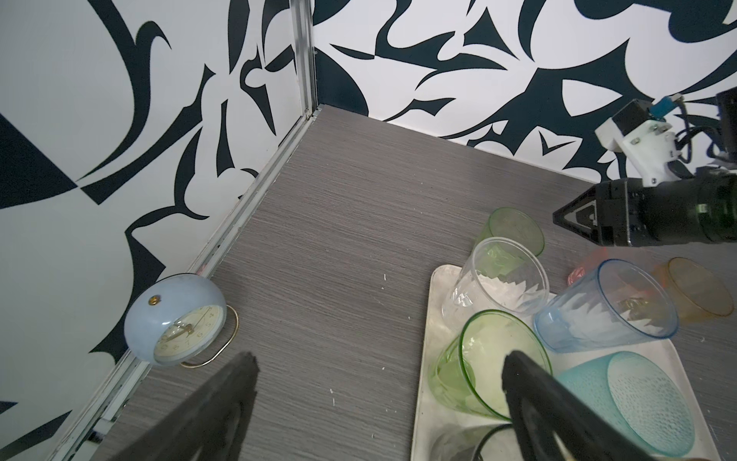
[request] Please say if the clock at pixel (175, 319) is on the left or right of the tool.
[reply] Left
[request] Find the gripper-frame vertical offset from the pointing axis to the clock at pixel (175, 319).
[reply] Down by 107 mm
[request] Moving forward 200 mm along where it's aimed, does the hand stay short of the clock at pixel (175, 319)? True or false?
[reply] False
